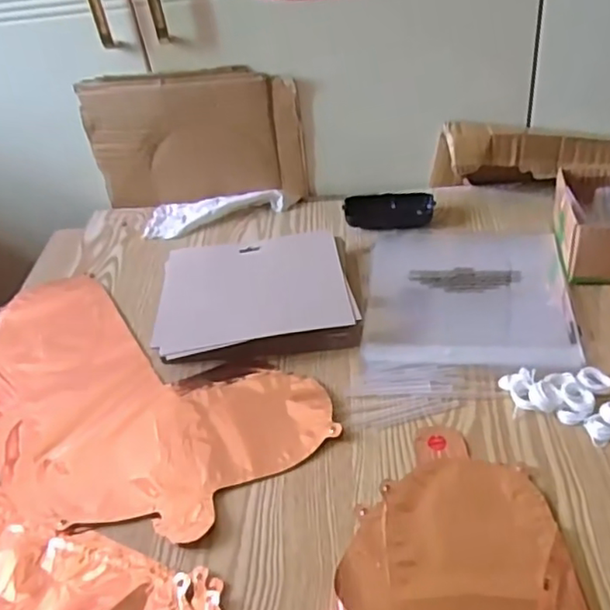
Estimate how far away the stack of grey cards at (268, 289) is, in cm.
67.0
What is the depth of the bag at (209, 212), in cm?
83.2
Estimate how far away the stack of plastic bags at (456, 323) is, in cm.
64.5
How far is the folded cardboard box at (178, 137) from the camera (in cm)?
80.8
